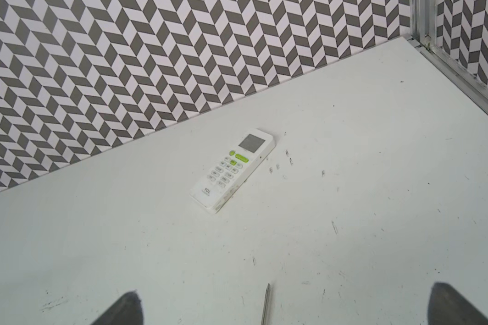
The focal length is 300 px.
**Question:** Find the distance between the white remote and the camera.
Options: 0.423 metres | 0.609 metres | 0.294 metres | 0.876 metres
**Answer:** 0.423 metres

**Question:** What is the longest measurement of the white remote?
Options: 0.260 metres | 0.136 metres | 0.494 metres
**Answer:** 0.136 metres

